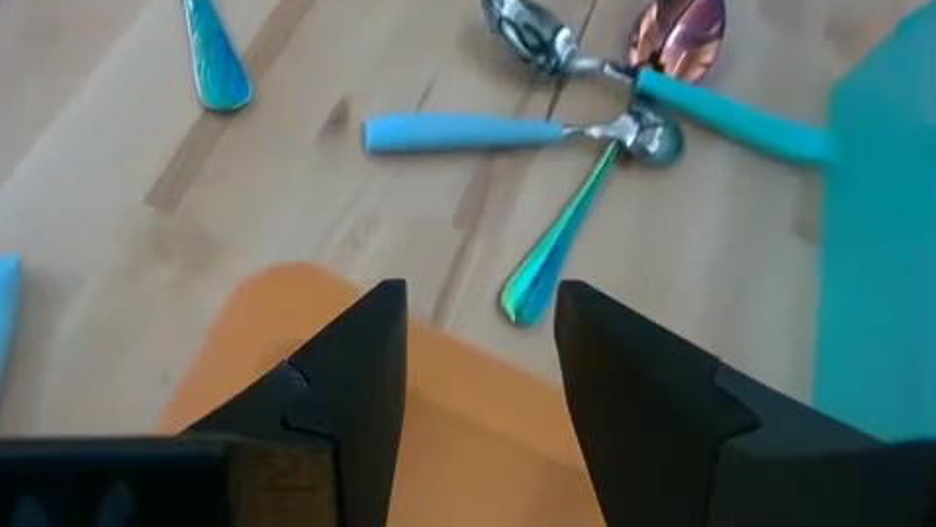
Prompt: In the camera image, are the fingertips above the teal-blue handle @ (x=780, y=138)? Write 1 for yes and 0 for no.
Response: 0

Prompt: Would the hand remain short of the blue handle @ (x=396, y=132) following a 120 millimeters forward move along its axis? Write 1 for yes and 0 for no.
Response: 1

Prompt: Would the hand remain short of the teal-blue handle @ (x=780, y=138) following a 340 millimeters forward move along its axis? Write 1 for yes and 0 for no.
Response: 0

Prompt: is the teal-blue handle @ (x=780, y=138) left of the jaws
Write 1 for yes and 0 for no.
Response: 0

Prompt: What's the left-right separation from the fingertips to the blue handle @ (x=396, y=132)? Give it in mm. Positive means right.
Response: -23

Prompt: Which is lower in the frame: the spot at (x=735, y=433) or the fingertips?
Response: the spot at (x=735, y=433)

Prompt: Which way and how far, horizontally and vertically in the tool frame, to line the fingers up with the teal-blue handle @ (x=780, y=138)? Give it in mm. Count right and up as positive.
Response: [162, -23]

